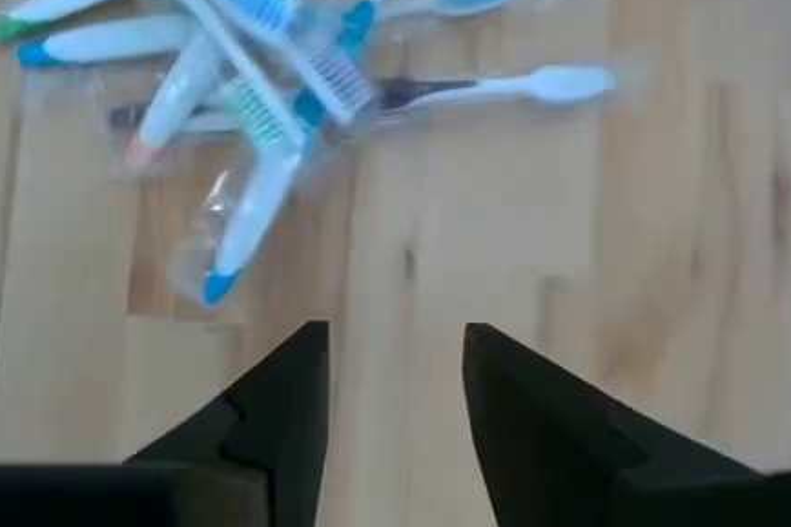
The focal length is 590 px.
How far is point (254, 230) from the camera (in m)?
0.213
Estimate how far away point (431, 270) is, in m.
0.227
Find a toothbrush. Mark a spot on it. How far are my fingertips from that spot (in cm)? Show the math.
Where the fingertips would meet: pixel (398, 346), depth ≈ 10.9 cm
Toothbrush: pixel (144, 35), depth ≈ 21.2 cm
Ahead = object depth - fingertip depth = 21.2 - 10.9 = 10.3 cm
Right of the fingertips ≈ -8.1 cm
Down from the fingertips ≈ -9.4 cm
Distance = sqrt(ahead^2 + right^2 + down^2) = sqrt(10.3^2 + (-8.1)^2 + (-9.4)^2) = 16.1 cm
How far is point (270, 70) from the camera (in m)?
0.199
